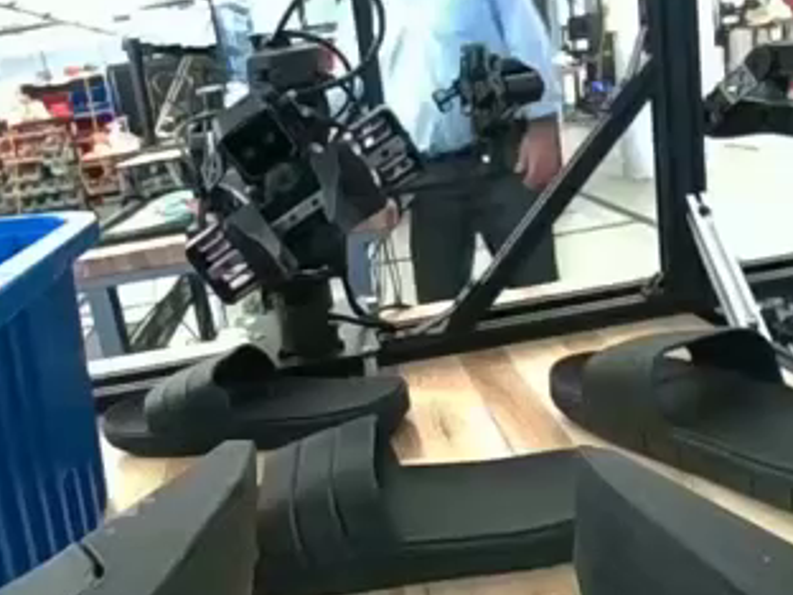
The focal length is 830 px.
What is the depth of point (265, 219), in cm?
60.4
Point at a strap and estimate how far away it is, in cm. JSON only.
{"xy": [186, 400], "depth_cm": 62.8}
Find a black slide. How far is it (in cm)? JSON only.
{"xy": [707, 413], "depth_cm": 51.4}
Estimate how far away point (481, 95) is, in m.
0.58
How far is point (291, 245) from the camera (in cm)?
61.8
